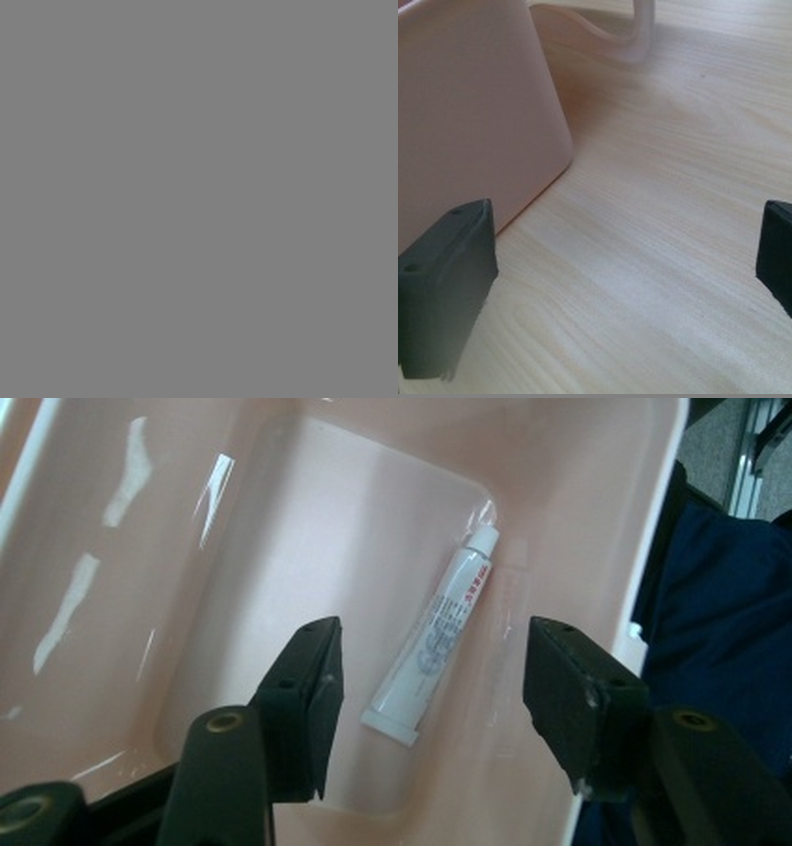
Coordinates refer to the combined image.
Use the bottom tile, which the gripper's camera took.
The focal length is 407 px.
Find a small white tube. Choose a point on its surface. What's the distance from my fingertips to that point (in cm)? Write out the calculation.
Where the fingertips would meet: at (430, 649), depth ≈ 11.4 cm
Small white tube: at (458, 591), depth ≈ 22.4 cm
Ahead = object depth - fingertip depth = 22.4 - 11.4 = 11.0 cm
Right of the fingertips ≈ 2.5 cm
Down from the fingertips ≈ -2.5 cm
Distance = √(ahead² + right² + down²) = √(11.0² + 2.5² + (-2.5)²) = 11.6 cm
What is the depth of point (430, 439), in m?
0.23
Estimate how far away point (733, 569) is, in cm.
31.0
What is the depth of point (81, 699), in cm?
16.4
